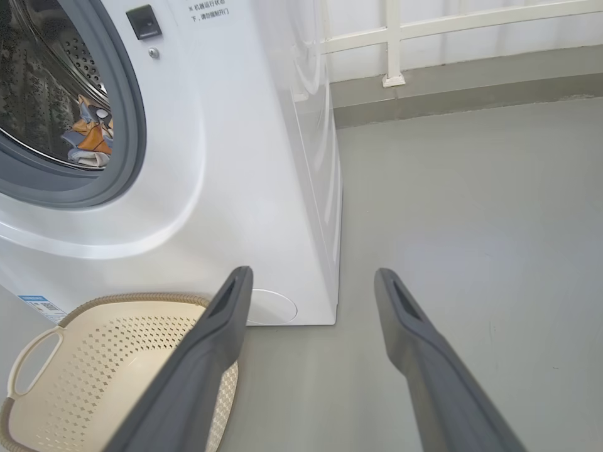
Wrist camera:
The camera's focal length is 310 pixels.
A string stretched from the white railing seen at (391, 45) to the basket seen at (108, 370) would measure 43 inches.
The basket seen at (108, 370) sits 20 inches from the camera.
The camera is separated from the white railing seen at (391, 45) by 37 inches.
The estimated depth of point (119, 98) from the camera is 11 inches.
The vector from point (32, 138) to point (184, 117) has a length of 13 inches.
The nearer to the camera, of point (538, 373) and point (260, 161), is point (260, 161).
The 3D distance between point (217, 164) and point (346, 322) comes to 13 inches.
Out of point (32, 138) and point (184, 117), the one further from the camera is point (32, 138).
